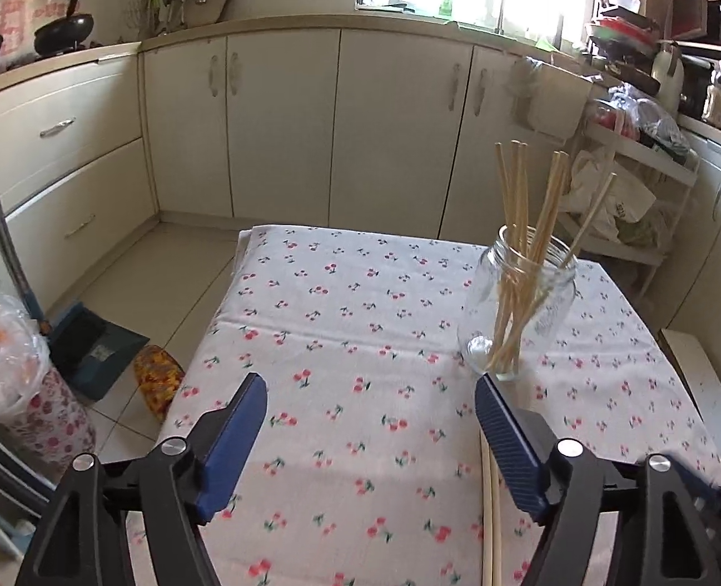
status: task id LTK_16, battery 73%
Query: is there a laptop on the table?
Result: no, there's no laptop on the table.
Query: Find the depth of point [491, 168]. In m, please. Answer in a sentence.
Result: Relative to the camera, point [491, 168] sits at a depth of 0.936 metres.
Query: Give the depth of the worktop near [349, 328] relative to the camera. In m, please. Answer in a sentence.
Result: From the lens, the worktop near [349, 328] is about 0.317 metres away.
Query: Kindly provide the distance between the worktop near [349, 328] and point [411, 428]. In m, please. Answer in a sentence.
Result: Taking depth into account, the worktop near [349, 328] and point [411, 428] are 0.114 metres apart.
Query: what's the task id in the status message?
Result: LTK_16
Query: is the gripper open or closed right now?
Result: it's open
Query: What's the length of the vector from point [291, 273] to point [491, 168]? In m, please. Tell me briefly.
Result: The distance from point [291, 273] to point [491, 168] is 0.814 metres.
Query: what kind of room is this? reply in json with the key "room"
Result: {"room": "kitchen"}
